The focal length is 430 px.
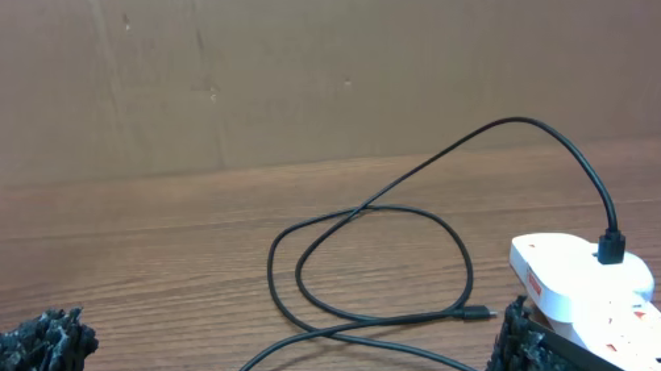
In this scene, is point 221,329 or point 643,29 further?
point 643,29

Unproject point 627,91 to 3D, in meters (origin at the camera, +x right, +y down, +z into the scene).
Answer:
(0.392, -0.126, 0.600)

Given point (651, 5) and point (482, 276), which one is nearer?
point (482, 276)

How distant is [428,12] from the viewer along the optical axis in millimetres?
554

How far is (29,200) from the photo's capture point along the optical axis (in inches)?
23.85

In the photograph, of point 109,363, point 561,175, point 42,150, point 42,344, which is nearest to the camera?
point 42,344

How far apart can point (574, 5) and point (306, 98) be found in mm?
355

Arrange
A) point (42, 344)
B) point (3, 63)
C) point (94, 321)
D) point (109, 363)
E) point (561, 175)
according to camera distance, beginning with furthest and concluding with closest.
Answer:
1. point (3, 63)
2. point (561, 175)
3. point (94, 321)
4. point (109, 363)
5. point (42, 344)

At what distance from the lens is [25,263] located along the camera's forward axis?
1.490 feet

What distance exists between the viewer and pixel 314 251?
0.436m

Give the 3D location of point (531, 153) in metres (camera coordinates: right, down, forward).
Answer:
(0.269, -0.044, 0.602)

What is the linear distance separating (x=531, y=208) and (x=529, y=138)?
18.5cm

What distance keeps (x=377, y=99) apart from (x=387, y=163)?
9.1 centimetres

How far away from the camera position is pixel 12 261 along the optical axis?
1.515 ft

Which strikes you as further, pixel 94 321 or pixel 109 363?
pixel 94 321

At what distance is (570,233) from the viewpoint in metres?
0.434

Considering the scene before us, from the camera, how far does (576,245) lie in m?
0.325

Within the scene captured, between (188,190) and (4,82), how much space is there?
324mm

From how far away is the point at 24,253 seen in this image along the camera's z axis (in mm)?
474

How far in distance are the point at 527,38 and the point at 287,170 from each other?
14.22 inches

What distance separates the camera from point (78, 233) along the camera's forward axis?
1.658ft

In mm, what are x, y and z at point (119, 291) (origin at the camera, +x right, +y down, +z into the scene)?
(-206, 104, 400)

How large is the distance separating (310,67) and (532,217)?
32.9 centimetres
